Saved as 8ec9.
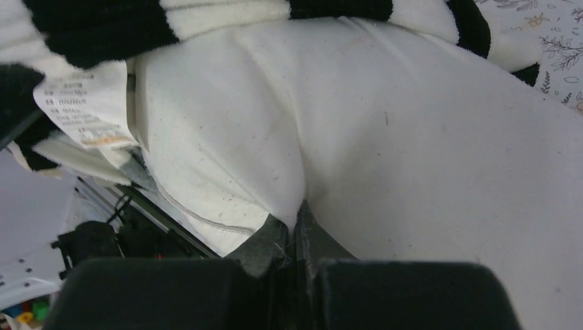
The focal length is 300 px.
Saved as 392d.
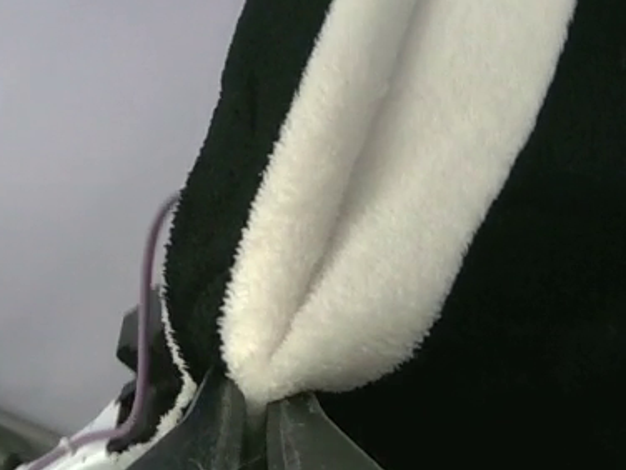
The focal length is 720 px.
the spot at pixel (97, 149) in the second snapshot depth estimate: 769 mm.
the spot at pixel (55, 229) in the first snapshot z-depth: 705 mm.
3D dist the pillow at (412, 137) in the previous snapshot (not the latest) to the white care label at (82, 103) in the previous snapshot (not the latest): 189 mm.
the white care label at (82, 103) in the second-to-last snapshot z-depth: 167 mm.
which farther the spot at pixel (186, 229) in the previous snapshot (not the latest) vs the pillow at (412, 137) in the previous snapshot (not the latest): The spot at pixel (186, 229) in the previous snapshot (not the latest).
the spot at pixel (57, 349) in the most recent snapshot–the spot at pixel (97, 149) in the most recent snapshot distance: 263 mm.
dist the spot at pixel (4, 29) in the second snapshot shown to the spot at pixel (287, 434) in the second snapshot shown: 686 mm.
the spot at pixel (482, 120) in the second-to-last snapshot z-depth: 185 mm.
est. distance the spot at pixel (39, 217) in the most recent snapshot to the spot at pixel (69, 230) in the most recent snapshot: 38 mm.
